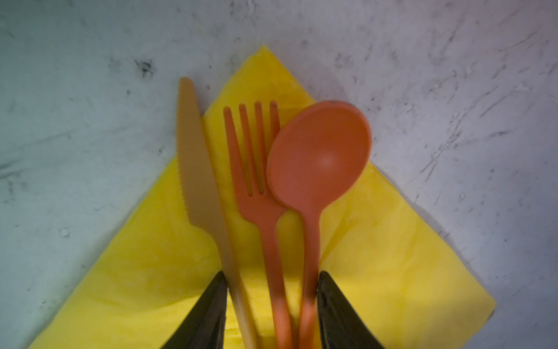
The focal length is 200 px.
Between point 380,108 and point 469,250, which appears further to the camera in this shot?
point 469,250

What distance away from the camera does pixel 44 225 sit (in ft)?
0.26

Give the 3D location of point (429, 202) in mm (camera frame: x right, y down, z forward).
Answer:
(81, 15, 101)

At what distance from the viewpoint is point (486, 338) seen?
13.7 centimetres

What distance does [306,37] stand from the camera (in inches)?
2.93

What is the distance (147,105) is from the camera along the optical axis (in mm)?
74

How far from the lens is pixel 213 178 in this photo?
8.0 cm

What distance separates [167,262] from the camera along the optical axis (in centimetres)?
8.7

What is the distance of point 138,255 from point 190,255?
0.069 ft

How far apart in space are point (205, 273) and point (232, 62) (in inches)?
3.37

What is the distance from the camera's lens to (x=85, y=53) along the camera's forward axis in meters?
0.07

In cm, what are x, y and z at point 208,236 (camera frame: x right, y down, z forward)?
(-2.9, 2.7, 8.8)

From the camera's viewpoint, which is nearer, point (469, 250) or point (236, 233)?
point (236, 233)

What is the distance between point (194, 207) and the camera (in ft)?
0.27

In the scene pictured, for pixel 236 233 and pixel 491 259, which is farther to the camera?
pixel 491 259

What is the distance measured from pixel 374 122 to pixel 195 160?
0.255 ft

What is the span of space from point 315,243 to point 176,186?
6.5 centimetres

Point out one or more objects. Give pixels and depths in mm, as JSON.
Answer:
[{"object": "napkin", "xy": [392, 256], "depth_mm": 101}, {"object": "orange spoon", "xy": [320, 157], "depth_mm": 75}]
